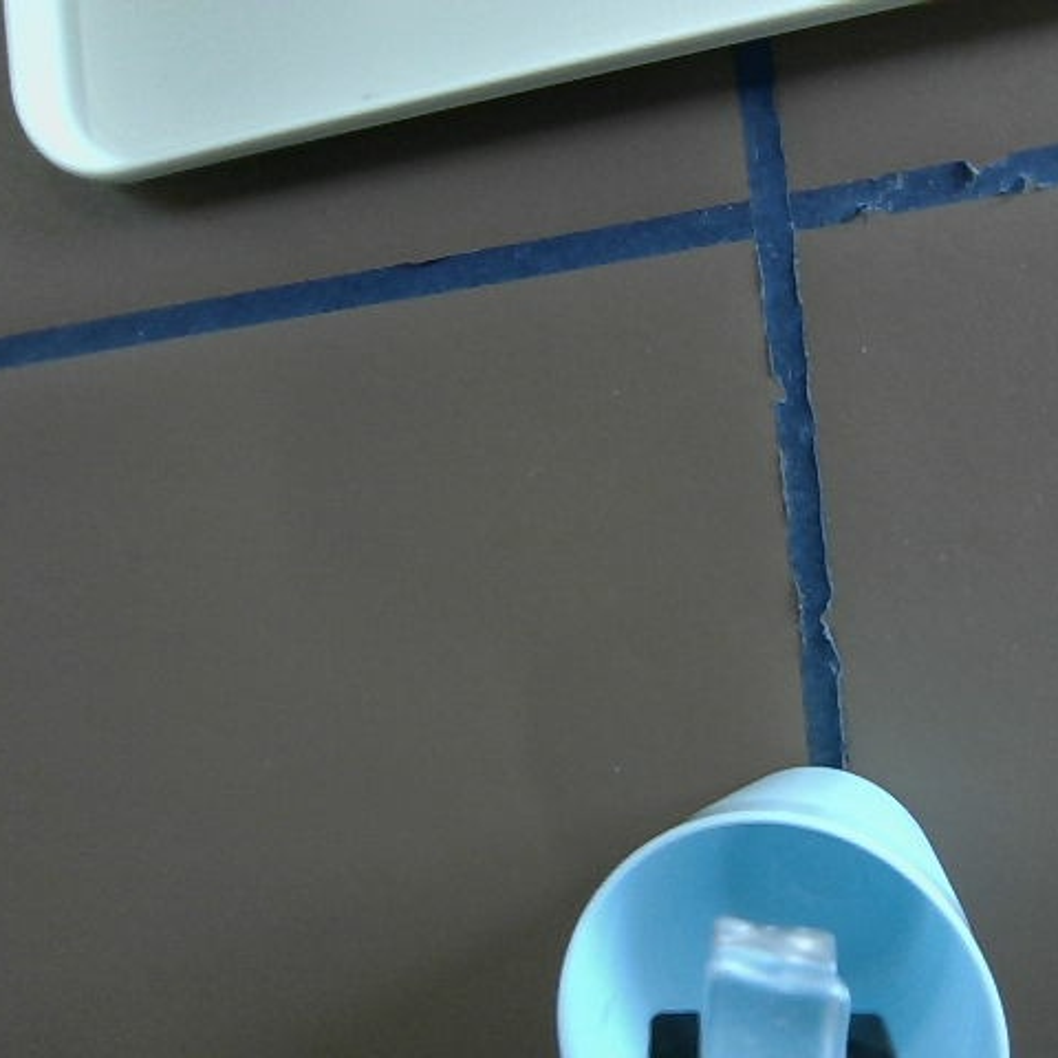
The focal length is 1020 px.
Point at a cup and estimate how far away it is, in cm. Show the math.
Pixel: (847, 836)
Endpoints: (583, 912), (962, 912)
Size in pixels = 962 − 583 = 379 px
Actual size ≈ 6.5 cm
Depth = focal length × actual size ÷ size in pixels = 1020 × 6.5 ÷ 379 = 17.5 cm
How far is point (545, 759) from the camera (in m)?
0.269
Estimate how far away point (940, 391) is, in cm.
24.8
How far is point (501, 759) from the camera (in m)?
0.272
